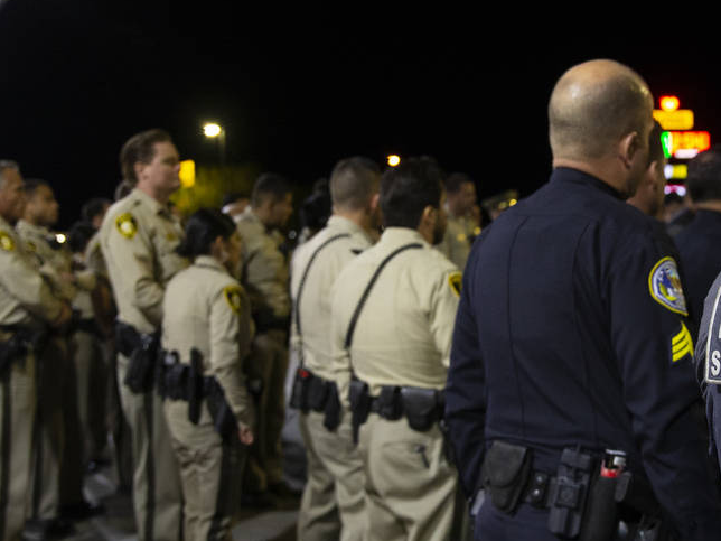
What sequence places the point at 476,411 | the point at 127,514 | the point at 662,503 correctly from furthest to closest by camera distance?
the point at 127,514, the point at 476,411, the point at 662,503

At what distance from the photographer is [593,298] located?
2.43m

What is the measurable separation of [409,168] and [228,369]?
1414 millimetres

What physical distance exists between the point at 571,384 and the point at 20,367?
442 cm

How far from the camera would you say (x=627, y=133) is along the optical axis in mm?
2669

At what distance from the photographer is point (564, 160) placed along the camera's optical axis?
107 inches

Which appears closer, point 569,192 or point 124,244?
point 569,192

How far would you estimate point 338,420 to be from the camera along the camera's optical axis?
4378 millimetres

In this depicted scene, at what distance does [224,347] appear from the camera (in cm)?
476

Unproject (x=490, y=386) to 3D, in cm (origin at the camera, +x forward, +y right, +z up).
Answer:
(271, 37, -33)

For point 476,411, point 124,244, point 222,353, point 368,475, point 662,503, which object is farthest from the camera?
point 124,244

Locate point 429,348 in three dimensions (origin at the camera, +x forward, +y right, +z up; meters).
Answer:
(3.70, 0.27, -0.30)

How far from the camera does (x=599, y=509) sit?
238 centimetres

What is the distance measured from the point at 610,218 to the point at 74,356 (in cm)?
670

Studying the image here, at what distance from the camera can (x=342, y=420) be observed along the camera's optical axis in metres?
4.36

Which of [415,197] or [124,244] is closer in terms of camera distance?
[415,197]

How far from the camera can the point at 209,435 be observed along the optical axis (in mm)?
4828

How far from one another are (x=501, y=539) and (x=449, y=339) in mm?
1166

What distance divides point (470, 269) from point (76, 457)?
521 cm

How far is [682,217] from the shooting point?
22.0 ft

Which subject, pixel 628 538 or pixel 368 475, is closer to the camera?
pixel 628 538

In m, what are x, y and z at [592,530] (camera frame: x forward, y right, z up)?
(2.39, 0.59, -0.66)

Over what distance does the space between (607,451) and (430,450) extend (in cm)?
124
